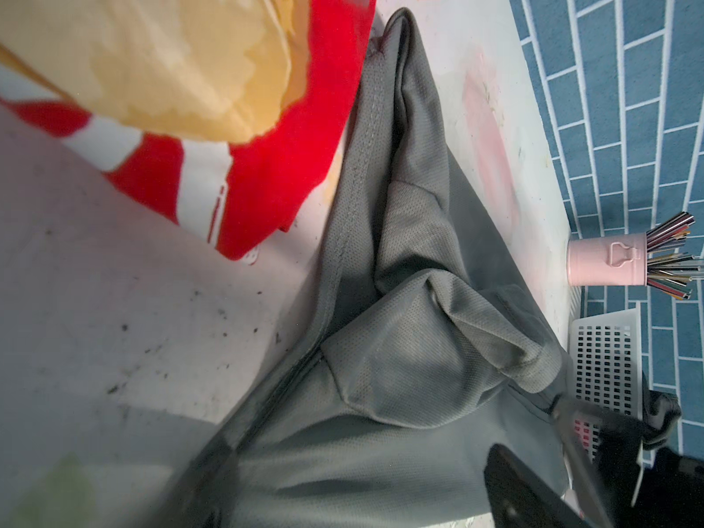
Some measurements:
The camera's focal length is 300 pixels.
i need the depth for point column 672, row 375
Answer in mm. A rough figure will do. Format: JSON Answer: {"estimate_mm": 626}
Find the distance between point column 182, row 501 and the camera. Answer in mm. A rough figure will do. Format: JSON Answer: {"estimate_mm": 67}
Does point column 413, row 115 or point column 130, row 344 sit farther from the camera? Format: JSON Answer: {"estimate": "point column 413, row 115"}
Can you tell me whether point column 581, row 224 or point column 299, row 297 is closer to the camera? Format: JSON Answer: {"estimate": "point column 299, row 297"}
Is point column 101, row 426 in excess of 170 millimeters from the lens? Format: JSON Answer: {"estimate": false}
